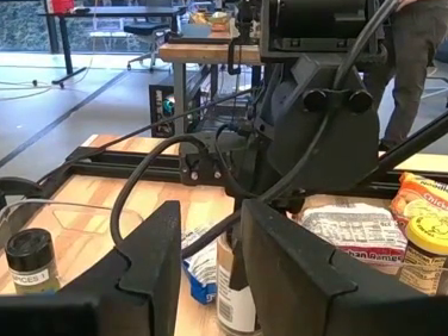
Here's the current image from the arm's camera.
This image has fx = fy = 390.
Query: How far across, left or right, is the yellow-lidded jar near x=434, y=235 from the jaws? Use millimeters. Roughly is fine. Reply in plain English.
Result: Just about 233 millimeters to the right.
Query: How much does the wrist need to advance for the fingertips to be even with the yellow-lidded jar near x=434, y=235? Use millimeters. Roughly is fine. Reply in plain English.
Result: Still 223 millimeters.
Query: In the picture from the camera on the wrist, what's the up/down difference between the yellow-lidded jar near x=434, y=235 and the gripper's direction line? Use millimeters. Roughly is fine. Reply in plain English.
Result: I'd say 148 millimeters down.
